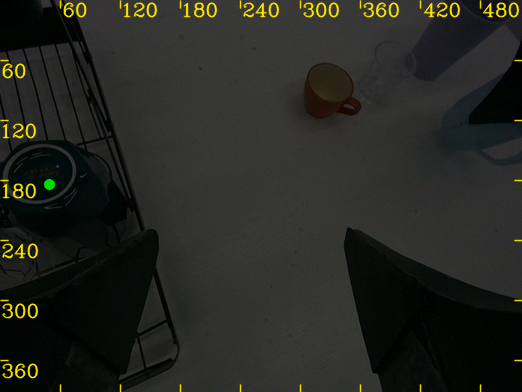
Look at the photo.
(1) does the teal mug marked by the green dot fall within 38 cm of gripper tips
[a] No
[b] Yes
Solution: b
